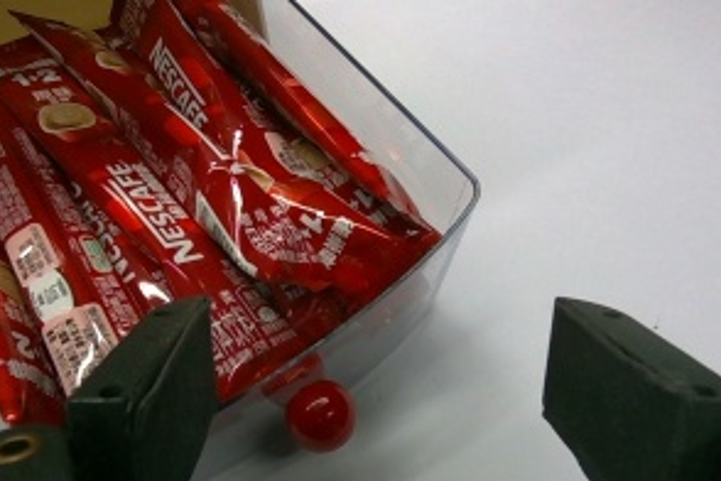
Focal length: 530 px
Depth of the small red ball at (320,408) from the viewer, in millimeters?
124 millimeters.

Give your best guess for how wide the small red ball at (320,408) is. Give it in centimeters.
1.6 centimeters.

